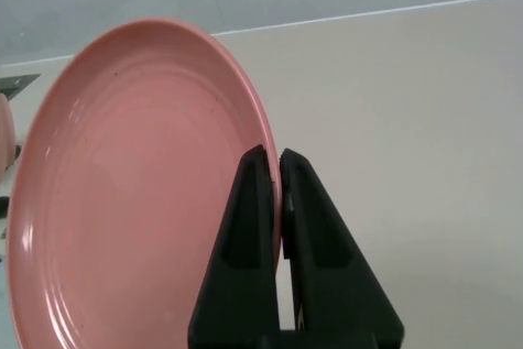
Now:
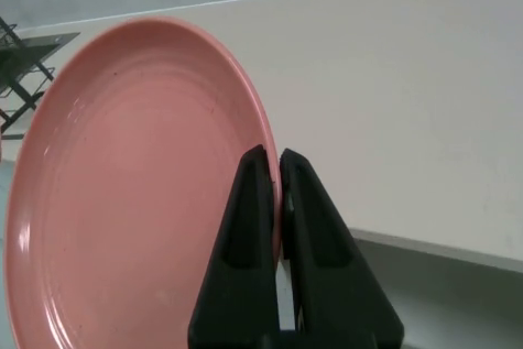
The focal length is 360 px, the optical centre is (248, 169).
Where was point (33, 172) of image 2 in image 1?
moved
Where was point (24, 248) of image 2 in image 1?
moved
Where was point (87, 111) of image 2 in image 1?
moved
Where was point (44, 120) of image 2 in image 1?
moved
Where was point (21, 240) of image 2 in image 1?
moved
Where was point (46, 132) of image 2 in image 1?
moved
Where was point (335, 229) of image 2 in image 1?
on the gripper
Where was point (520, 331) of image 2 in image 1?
out of view
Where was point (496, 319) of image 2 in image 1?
out of view
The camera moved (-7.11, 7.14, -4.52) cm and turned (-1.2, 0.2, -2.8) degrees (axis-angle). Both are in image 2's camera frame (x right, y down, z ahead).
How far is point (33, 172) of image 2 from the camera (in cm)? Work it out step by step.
Same point in image 1: it moved, so can't triangulate
Depth ≈ 19.1 cm
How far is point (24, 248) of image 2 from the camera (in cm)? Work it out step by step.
Same point in image 1: it moved, so can't triangulate
Depth ≈ 19.1 cm
